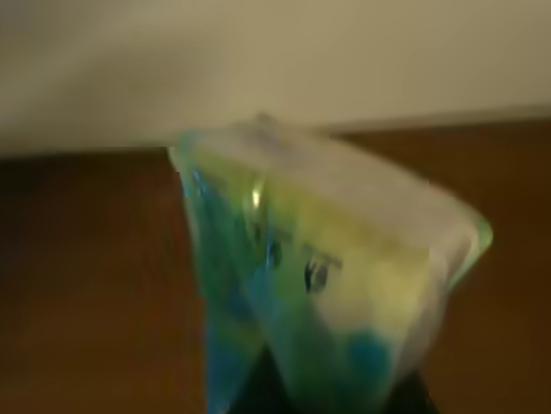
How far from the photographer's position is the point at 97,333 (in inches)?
10.58

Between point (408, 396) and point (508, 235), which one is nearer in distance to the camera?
point (408, 396)

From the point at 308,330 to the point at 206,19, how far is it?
0.177m

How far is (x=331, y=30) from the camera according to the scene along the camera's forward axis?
22.7 centimetres

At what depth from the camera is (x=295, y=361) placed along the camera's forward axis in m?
0.072

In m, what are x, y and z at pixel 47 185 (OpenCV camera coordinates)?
(-0.127, -0.013, 0.298)

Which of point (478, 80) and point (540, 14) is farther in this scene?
point (478, 80)

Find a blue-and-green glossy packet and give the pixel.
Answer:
(328, 280)

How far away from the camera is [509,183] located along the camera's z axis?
0.293 m

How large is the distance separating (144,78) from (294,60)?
0.240 feet

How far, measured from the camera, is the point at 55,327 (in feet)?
0.889

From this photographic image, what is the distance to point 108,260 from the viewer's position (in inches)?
11.10

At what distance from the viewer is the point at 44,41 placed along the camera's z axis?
222mm

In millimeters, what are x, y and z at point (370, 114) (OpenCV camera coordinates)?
(56, -54, 292)

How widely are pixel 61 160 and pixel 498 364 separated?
0.874ft

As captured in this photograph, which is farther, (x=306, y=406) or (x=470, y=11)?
(x=470, y=11)

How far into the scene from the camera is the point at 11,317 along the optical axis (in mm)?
273

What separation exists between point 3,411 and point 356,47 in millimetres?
241
